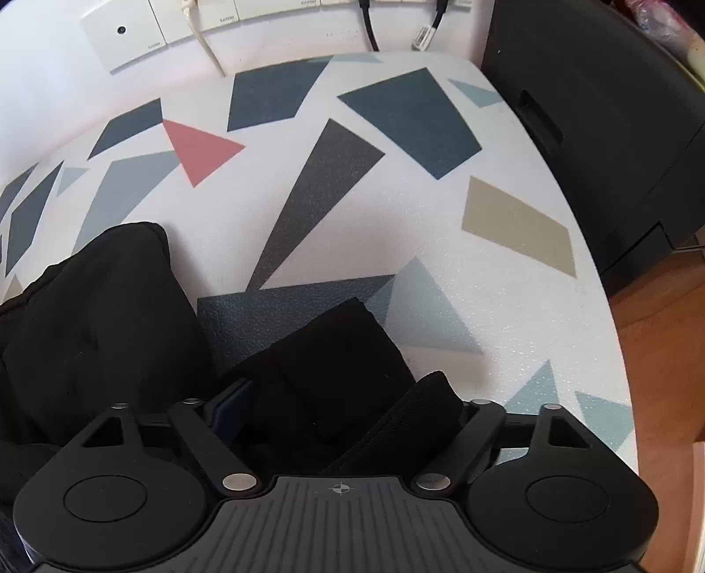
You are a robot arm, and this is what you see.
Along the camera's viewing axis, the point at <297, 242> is 19.4 cm out.
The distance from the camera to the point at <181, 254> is 20.0 cm.
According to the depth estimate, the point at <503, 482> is 5.2 cm from the camera.
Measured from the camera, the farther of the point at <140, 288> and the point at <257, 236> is the point at <257, 236>.
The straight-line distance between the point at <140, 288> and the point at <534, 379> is 21.7 cm.
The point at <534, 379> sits 15.3 cm from the camera.
